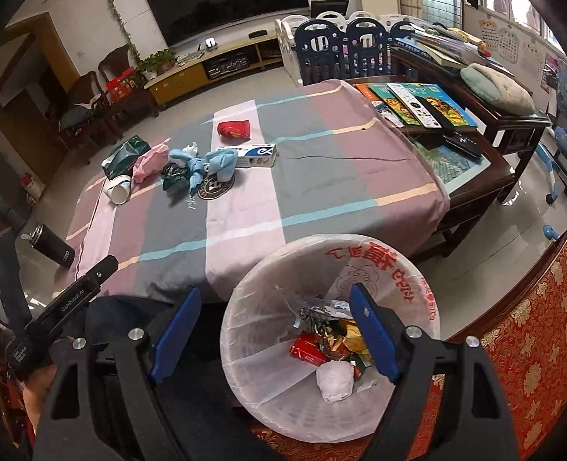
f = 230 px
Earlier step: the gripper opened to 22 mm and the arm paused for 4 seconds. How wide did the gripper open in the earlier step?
22 mm
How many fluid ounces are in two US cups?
16 fluid ounces
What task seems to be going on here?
The gripper seems to be clearing trash off the table and into a bin.
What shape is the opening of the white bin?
The opening of the white bin is round.
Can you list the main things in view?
Striped tablecloth, white bin, crumpled wrappers, blue chairs, books, wooden cabinet, television
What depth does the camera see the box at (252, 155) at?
That's 42.6 cm.
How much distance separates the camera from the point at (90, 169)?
Somewhere near 185.8 cm.
